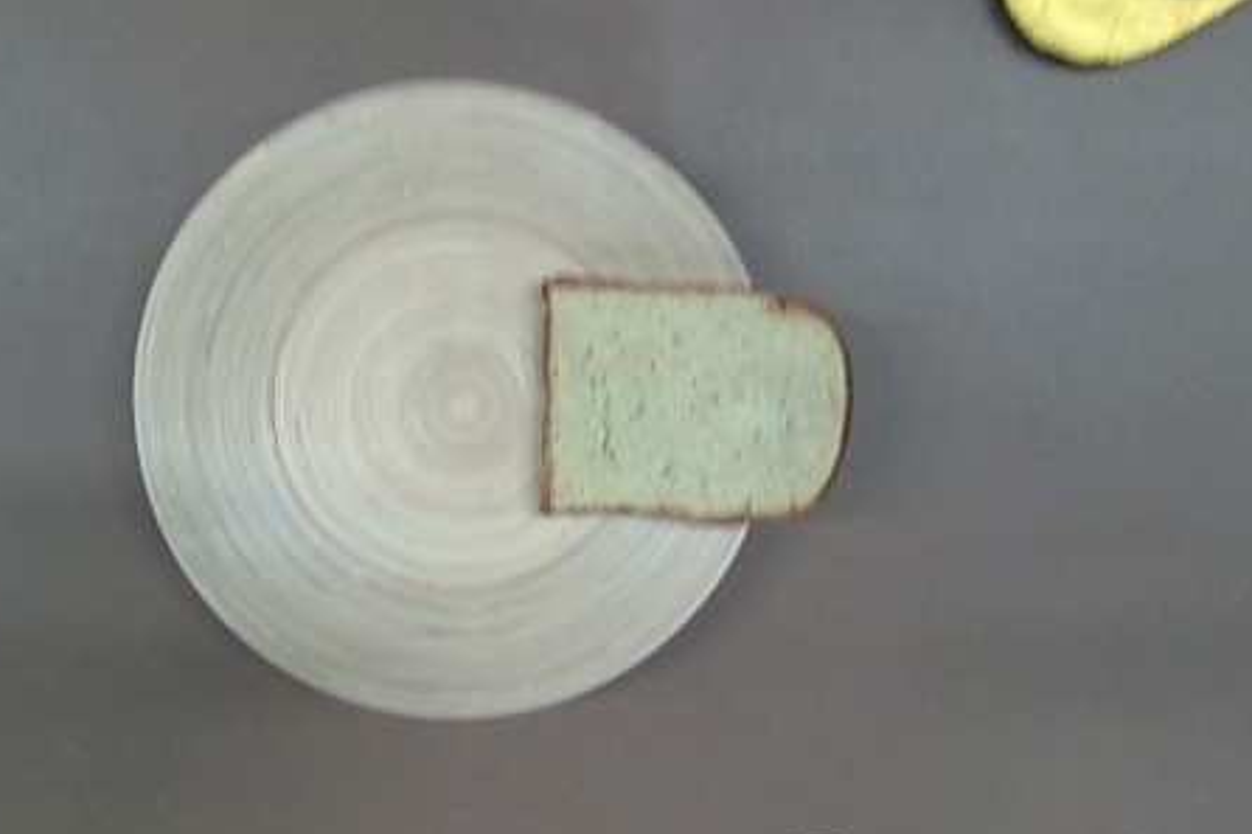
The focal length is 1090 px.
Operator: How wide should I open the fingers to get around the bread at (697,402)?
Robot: 14.0 centimetres
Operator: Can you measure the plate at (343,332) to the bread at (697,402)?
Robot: 17.6 centimetres
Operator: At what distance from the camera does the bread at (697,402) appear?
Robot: 50.0 centimetres
